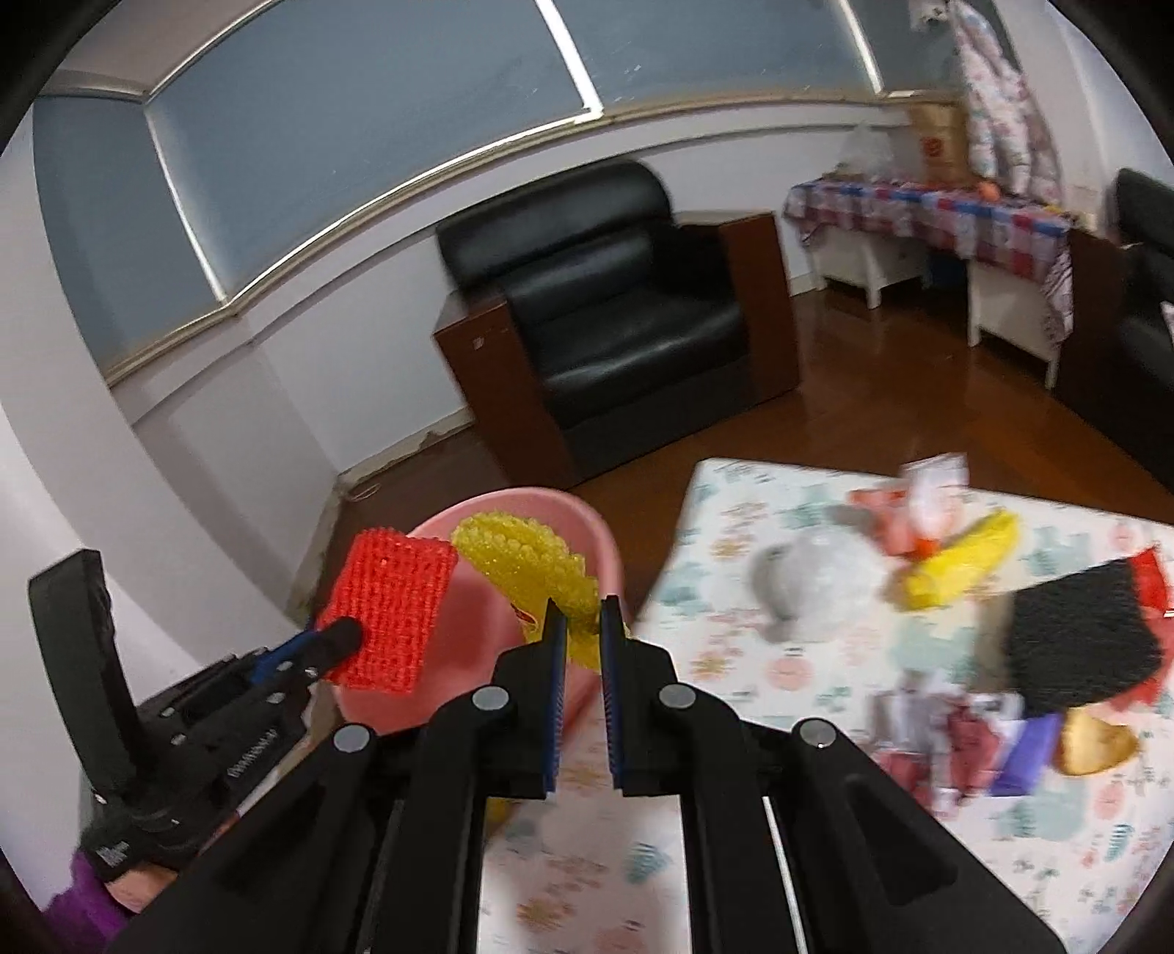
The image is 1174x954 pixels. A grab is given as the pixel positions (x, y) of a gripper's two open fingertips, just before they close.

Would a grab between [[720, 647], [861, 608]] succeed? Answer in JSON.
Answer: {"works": false, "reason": "finger_hits_object"}

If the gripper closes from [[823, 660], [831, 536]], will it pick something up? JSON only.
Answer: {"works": true}

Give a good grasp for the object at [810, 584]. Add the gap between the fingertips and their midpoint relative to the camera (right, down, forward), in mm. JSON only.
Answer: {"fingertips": [[754, 592], [903, 583]], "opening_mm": 89, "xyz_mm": [136, 50, 219]}

